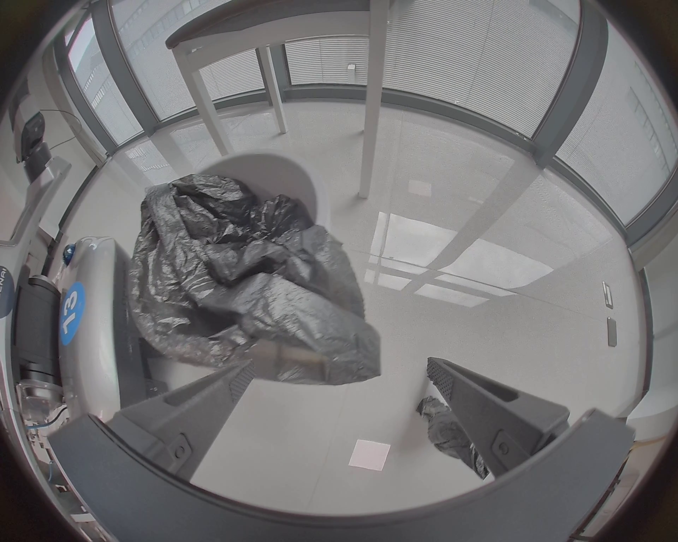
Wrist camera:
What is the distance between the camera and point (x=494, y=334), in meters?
0.309 m
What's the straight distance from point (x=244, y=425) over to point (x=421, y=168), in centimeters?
80.4 cm
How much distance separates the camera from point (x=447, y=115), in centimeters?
66.3 cm
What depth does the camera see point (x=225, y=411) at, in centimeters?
5.9 cm
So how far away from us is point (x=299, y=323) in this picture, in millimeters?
100 mm
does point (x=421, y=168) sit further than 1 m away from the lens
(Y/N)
N
